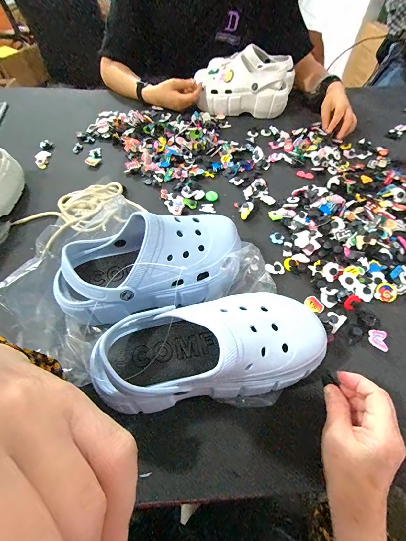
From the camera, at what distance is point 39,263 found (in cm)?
32.9

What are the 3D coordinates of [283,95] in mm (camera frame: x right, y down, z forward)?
(210, -457, 654)

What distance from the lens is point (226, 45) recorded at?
762 mm

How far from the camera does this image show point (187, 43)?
0.772 meters

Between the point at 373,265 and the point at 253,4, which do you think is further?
the point at 253,4

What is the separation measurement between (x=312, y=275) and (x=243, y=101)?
0.526 meters

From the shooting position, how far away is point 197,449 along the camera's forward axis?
0.926 ft

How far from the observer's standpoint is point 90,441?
0.091 meters

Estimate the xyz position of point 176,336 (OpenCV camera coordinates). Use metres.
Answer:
(-0.031, 0.078, 0.293)

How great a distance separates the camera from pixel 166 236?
1.073 feet

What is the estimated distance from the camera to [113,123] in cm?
64.7

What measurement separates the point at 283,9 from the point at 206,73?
331 millimetres

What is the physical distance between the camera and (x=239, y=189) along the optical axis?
0.527 metres

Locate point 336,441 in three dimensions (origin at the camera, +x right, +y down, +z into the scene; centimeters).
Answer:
(12.7, 16.3, 23.9)

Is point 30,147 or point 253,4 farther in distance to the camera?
point 30,147

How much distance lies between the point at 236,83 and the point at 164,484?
2.646ft

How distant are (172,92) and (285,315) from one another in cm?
68.4

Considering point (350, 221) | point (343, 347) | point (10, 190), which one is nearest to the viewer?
point (343, 347)

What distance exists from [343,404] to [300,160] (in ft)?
1.681

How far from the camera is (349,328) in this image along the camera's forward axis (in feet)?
1.163

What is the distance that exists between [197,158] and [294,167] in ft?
0.730

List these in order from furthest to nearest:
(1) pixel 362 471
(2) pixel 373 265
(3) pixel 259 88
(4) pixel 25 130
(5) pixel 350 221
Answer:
(4) pixel 25 130
(3) pixel 259 88
(5) pixel 350 221
(2) pixel 373 265
(1) pixel 362 471

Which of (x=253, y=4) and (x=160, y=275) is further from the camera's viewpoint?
(x=253, y=4)
